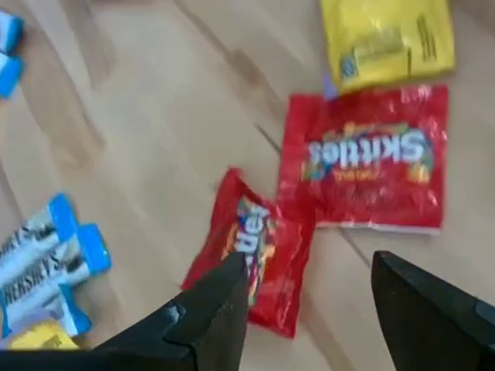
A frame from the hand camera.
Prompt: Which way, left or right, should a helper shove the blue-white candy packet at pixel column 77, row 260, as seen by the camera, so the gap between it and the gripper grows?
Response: Left

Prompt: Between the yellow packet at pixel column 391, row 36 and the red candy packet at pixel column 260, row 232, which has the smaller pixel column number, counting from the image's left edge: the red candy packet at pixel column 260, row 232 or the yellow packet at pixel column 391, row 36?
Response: The red candy packet

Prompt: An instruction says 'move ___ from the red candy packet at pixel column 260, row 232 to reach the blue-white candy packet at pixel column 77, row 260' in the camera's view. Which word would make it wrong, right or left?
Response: Right

